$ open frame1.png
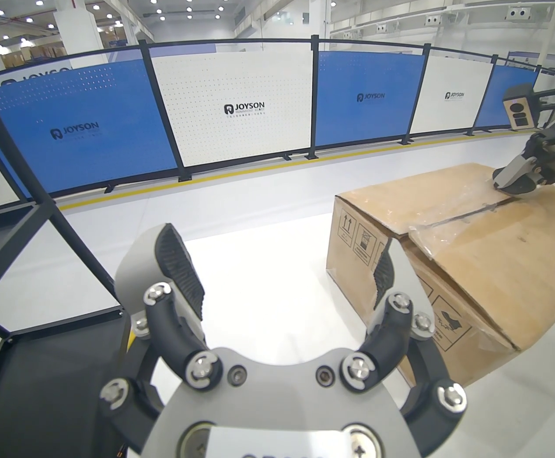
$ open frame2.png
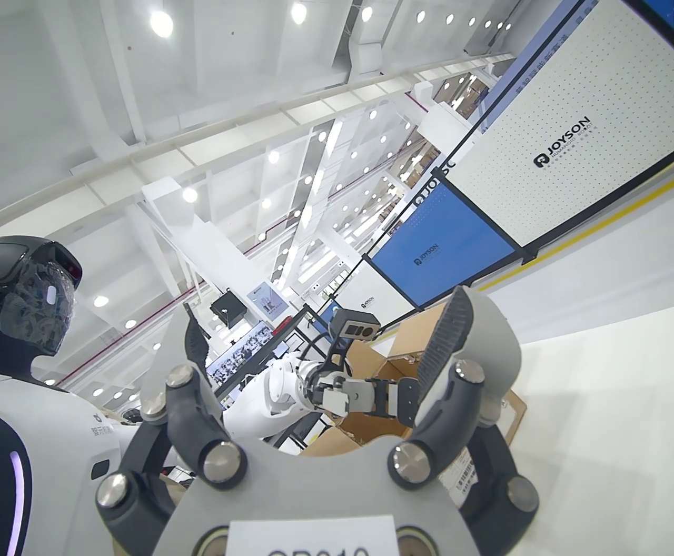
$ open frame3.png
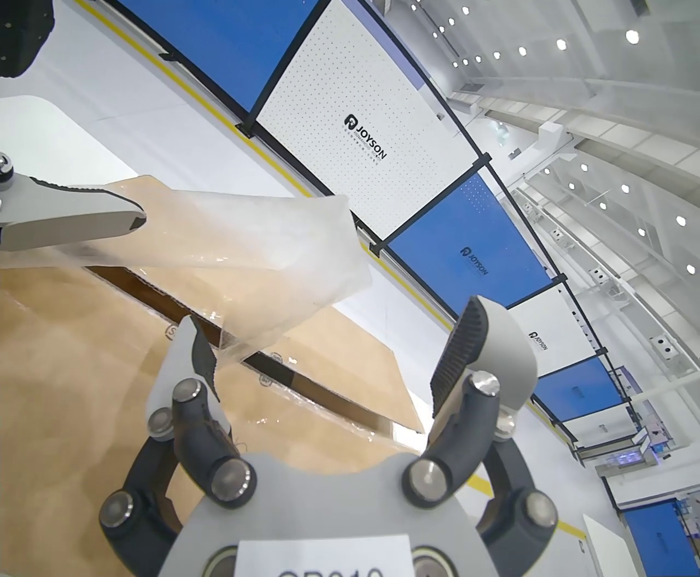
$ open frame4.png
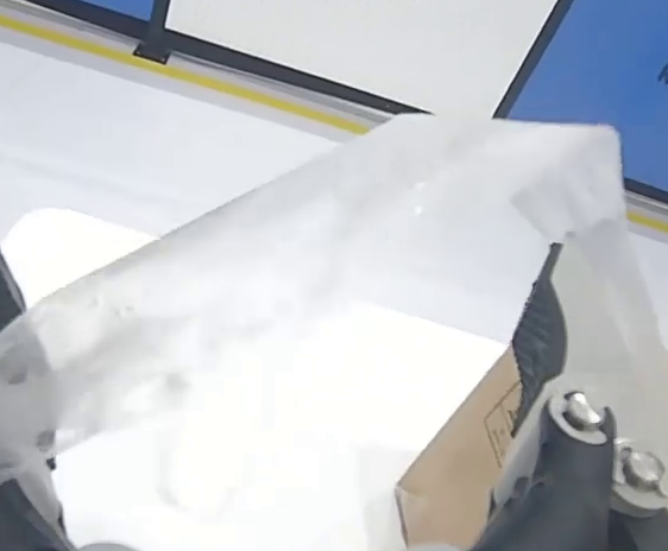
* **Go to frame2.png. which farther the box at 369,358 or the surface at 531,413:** box at 369,358
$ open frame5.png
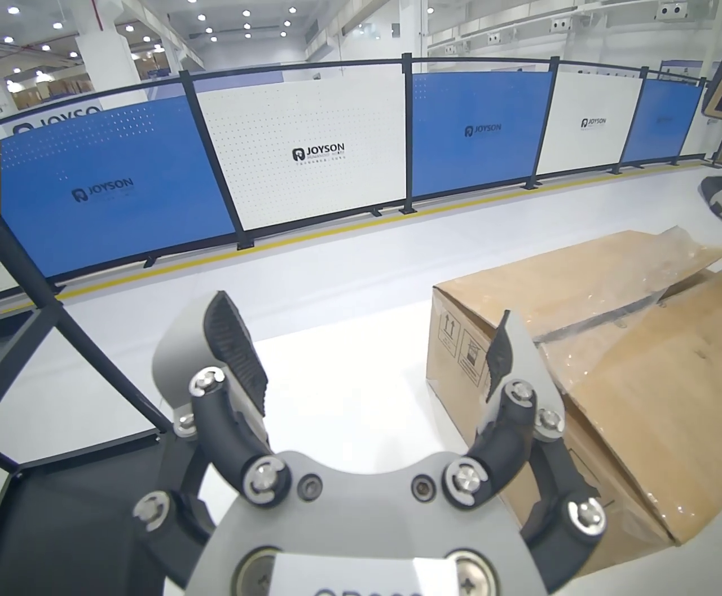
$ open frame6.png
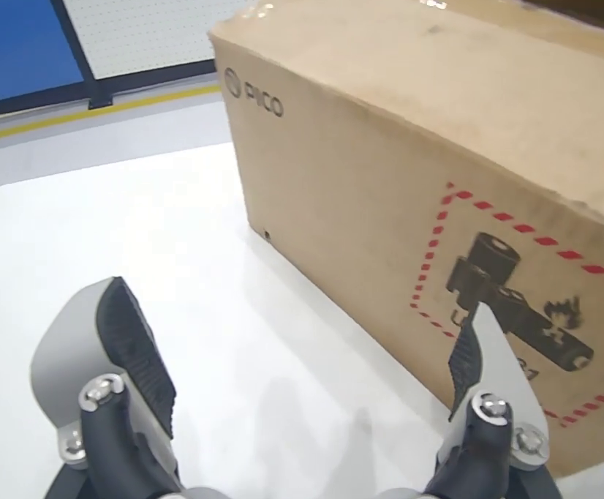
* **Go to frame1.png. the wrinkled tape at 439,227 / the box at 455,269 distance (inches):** 2.1
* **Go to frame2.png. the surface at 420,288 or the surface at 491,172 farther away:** surface at 420,288
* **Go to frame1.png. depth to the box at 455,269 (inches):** 6.8
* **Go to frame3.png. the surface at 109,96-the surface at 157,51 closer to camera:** surface at 109,96
